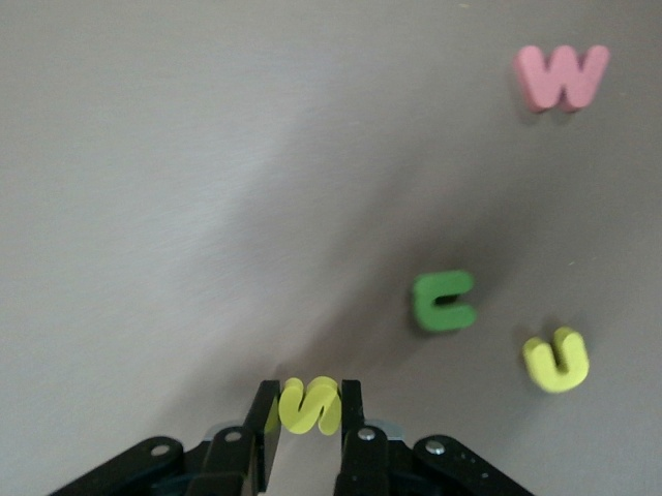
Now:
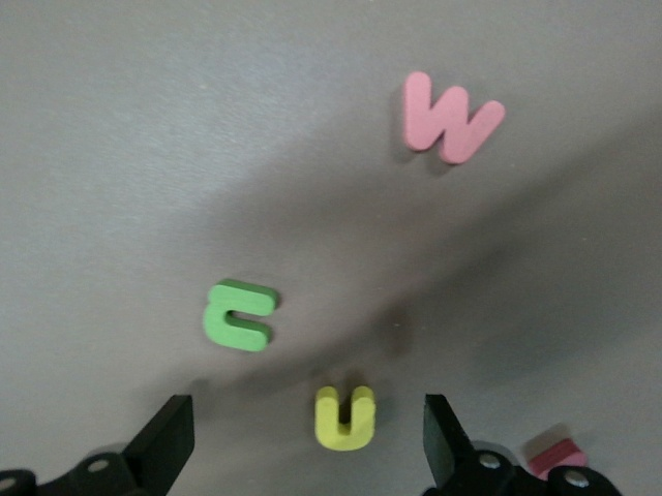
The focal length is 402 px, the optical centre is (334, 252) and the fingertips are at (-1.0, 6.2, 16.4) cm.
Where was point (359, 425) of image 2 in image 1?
[574, 361]
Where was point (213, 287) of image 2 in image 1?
[418, 282]
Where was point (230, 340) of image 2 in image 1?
[445, 323]
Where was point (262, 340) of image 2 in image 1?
[470, 314]
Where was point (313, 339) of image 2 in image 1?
[507, 299]
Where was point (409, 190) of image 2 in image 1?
[547, 145]
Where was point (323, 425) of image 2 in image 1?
[543, 372]
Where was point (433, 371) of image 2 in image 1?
[613, 289]
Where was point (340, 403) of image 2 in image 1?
[551, 348]
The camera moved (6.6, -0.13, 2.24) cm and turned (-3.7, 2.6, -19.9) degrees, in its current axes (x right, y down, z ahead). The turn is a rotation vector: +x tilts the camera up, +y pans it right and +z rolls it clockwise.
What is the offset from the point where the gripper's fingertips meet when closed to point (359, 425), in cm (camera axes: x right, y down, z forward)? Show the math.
Match in image 1: (574, 361)
Lens distortion: small
Without the rotation = (574, 361) rotated by (3.7, -2.6, 19.9) degrees = (501, 400)
Parallax in x = 501 − 359 = 142 px
Pixels from centre = 501 − 334 = 167 px
Depth = (focal length × move right − pixels from centre × move ahead) / parallax = (402 × 6.6 − 167 × 2.24) / 142 = (2653.2 − 374.08) / 142 = 2279.12 / 142 = 16.1 cm
Right of the camera = (x − centre x) × depth / focal length = (359 − 334) × 16.1 / 402 = 1.0 cm
Down from the camera = (y − centre y) × depth / focal length = (425 − 252) × 16.1 / 402 = 6.9 cm
Offset = (right, down, depth) − fingertips = (1.0, 6.9, 16.1) − (-1.0, 6.2, 16.4) = (2.0, 0.7, -0.3) cm
If I closed now, would that point be between the fingertips? maybe
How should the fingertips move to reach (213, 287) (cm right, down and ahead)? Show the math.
Match in image 1: (418, 282)
Lens distortion: small
Without the rotation = (418, 282) rotated by (3.7, -2.6, 19.9) degrees = (389, 280)
Parallax in x = 389 − 213 = 176 px
Pixels from centre = 389 − 334 = 55 px
Depth = (focal length × move right − pixels from centre × move ahead) / parallax = (402 × 6.6 − 55 × 2.24) / 176 = (2653.2 − 123.2) / 176 = 2530 / 176 = 14.4 cm
Right of the camera = (x − centre x) × depth / focal length = (213 − 334) × 14.4 / 402 = -4.3 cm
Down from the camera = (y − centre y) × depth / focal length = (287 − 252) × 14.4 / 402 = 1.3 cm
Offset = (right, down, depth) − fingertips = (-4.3, 1.3, 14.4) − (-1.0, 6.2, 16.4) = (-3.3, -4.9, -2.0) cm
If I closed now, would that point be between the fingertips? no
